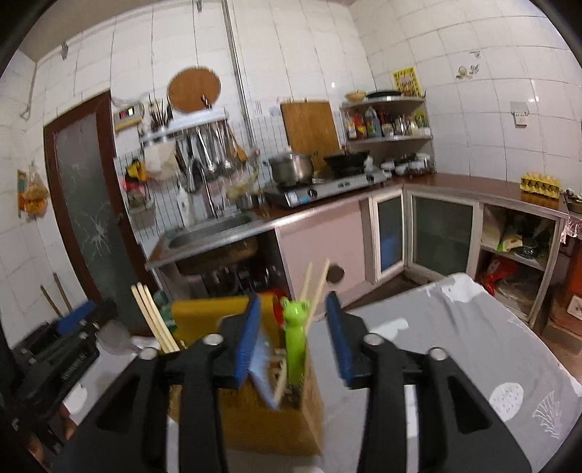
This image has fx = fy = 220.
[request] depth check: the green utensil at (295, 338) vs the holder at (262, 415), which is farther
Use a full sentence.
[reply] Of the green utensil at (295, 338) and the holder at (262, 415), the one with the larger depth is the green utensil.
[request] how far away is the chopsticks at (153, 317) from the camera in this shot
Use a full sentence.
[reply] The distance between the lens and the chopsticks at (153, 317) is 0.19 m.
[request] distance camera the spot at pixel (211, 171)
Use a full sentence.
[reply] The spot at pixel (211, 171) lies at roughly 1.25 m from the camera.
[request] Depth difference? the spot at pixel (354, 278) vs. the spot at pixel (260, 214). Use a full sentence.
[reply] The additional distance from the camera to the spot at pixel (354, 278), beyond the spot at pixel (260, 214), is 0.23 m.
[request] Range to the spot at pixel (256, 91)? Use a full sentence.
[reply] The distance from the camera to the spot at pixel (256, 91) is 1.33 m.
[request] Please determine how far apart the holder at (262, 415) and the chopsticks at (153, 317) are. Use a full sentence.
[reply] The estimated distance from the chopsticks at (153, 317) to the holder at (262, 415) is 0.15 m.
